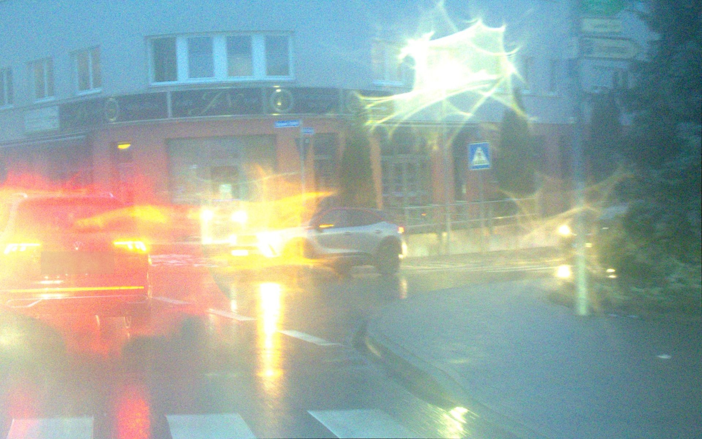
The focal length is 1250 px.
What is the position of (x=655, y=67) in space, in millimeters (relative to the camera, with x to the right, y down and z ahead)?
(3880, -1858, 15831)

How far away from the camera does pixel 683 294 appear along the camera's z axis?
603 inches

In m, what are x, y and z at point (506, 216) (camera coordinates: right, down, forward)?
(5.26, 0.03, 41.75)

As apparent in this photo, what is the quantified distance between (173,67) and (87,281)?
88.1 feet

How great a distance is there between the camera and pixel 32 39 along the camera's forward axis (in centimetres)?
3967

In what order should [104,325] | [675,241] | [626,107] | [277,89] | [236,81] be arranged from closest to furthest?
[104,325]
[626,107]
[675,241]
[277,89]
[236,81]

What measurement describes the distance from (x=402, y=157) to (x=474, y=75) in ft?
16.0

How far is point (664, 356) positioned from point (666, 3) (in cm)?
750

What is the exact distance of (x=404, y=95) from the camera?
3767 centimetres

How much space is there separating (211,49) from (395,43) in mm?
6445

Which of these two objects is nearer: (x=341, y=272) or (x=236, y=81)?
(x=341, y=272)

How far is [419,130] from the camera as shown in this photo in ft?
127

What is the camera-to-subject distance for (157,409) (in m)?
13.5

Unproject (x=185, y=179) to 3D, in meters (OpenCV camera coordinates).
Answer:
(-4.52, -0.98, 34.76)

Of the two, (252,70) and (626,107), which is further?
(252,70)

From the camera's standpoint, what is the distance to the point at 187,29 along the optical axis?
112ft

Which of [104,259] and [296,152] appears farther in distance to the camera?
[296,152]

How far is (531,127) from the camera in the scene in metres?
41.5

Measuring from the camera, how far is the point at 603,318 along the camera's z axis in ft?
43.3

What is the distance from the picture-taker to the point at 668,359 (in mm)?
10391

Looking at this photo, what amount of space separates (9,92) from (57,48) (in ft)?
14.5

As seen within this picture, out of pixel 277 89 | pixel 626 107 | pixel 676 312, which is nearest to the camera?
pixel 676 312

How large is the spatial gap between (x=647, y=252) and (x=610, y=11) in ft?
17.2
